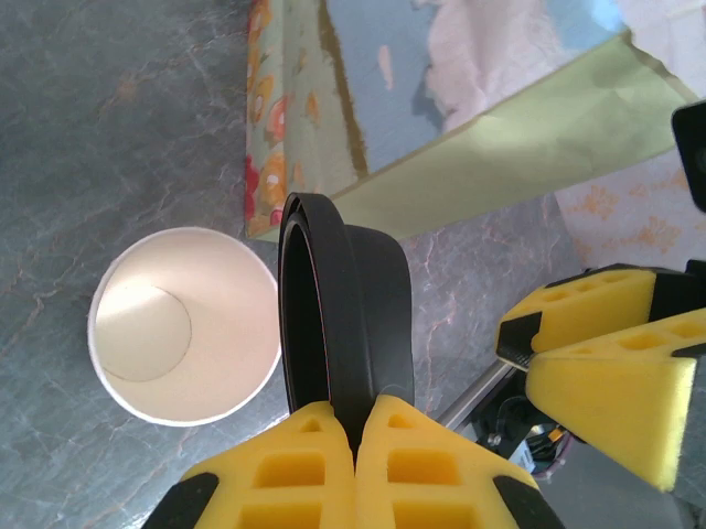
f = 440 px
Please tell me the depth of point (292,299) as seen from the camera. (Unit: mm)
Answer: about 160 mm
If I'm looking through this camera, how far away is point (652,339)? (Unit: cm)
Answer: about 11.7 cm
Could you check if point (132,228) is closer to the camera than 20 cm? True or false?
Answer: false
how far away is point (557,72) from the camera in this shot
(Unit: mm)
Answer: about 150 mm
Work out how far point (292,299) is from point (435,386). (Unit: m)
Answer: about 0.316 m
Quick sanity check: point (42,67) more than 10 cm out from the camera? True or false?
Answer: true
